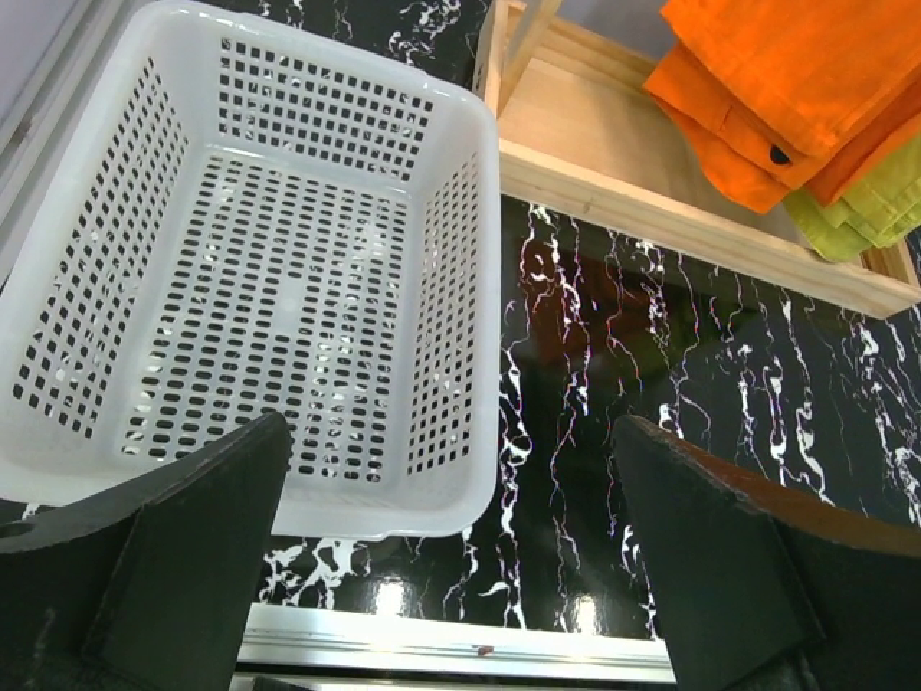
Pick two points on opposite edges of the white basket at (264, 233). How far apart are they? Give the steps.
Physical size: about 26.7 cm
Opposite edges: (26, 241), (499, 301)
Size in pixels = sqrt((499 - 26)^2 + (301 - 241)^2) = 477 px
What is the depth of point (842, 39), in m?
0.455
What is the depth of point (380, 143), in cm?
47.9
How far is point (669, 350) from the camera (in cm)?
55.8
